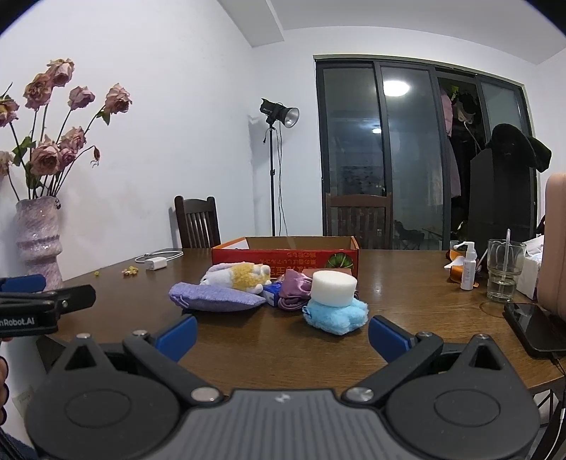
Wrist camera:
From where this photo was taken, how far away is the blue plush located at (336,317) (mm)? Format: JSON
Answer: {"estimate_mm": 311}
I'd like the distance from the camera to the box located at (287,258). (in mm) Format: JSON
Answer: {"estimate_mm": 548}
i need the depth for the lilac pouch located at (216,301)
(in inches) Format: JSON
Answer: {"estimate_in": 14.3}
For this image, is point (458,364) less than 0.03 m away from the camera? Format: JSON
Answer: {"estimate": false}
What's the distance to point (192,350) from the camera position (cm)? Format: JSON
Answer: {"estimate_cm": 29.0}
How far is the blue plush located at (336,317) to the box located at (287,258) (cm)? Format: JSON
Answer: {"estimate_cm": 25.3}
